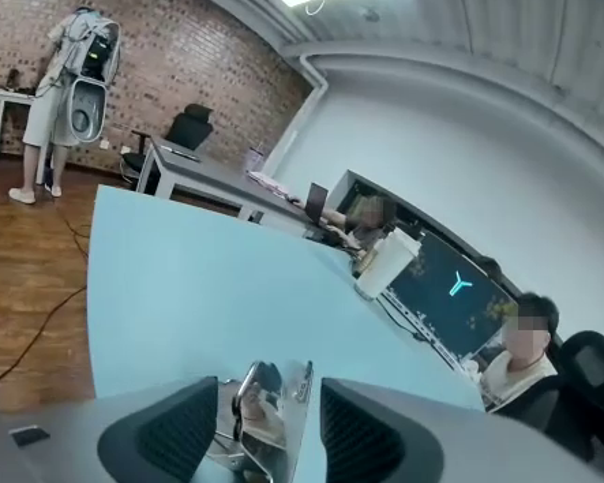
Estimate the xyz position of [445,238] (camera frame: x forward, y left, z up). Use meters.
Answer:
(1.768, -1.325, 0.062)

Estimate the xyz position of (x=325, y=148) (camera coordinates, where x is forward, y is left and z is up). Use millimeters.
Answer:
(2389, -288, 1101)

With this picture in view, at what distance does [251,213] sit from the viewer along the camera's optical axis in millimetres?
2411

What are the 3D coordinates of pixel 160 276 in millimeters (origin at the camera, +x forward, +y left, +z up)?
(181, 147, -33)

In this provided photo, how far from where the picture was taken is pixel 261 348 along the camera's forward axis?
0.187 m

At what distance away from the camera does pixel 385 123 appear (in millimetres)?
2049

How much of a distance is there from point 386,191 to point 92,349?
7.355 ft

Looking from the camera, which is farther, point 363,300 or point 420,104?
point 420,104

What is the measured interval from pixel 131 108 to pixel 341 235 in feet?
7.493

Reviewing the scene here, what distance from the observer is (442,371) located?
1.399 ft

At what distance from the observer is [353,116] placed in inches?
88.40

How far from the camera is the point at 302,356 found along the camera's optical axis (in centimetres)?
21.3

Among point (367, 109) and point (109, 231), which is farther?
point (367, 109)

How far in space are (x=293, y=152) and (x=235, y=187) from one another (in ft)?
6.588

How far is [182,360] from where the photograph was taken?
123 millimetres

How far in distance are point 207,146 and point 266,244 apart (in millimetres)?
2369

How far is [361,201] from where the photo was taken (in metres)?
2.351

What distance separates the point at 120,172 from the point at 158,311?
2482 mm

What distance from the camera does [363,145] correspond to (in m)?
2.151

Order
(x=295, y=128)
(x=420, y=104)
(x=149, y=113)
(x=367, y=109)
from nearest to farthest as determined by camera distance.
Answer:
1. (x=149, y=113)
2. (x=420, y=104)
3. (x=367, y=109)
4. (x=295, y=128)

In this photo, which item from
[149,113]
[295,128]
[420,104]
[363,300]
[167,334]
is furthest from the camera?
[295,128]

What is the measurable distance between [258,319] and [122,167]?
2.491 m
